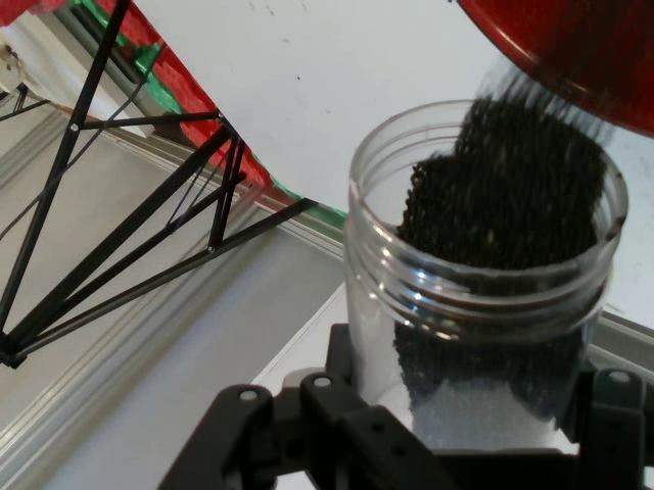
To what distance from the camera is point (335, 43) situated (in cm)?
41.4

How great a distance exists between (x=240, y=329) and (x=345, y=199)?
39.9 centimetres

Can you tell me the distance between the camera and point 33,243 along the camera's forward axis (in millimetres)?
845

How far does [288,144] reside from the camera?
648 millimetres

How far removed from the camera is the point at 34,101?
223.9cm

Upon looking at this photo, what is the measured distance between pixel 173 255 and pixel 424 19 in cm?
96.1

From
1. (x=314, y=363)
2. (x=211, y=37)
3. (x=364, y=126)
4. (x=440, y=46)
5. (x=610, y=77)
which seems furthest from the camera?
(x=314, y=363)

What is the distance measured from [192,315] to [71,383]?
0.216 metres

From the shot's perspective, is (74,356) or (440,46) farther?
(74,356)

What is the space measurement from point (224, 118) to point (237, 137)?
3.2 centimetres

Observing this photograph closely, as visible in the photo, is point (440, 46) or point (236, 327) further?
point (236, 327)

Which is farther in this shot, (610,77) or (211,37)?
(211,37)

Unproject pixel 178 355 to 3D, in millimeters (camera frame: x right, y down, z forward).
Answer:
(-242, 180, 1007)

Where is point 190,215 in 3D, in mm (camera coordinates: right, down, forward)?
(-223, -48, 1008)

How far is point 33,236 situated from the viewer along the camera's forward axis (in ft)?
2.747

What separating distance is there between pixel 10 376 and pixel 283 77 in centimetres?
91.0

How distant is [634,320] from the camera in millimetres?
416

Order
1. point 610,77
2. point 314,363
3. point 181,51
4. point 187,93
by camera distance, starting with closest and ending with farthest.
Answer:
1. point 610,77
2. point 181,51
3. point 314,363
4. point 187,93

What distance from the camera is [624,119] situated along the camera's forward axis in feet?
0.617

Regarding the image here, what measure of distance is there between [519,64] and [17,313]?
4.765 ft

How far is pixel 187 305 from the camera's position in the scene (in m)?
1.075

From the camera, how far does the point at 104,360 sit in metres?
1.018

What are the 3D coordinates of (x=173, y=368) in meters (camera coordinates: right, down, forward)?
(-0.246, 0.197, 0.990)
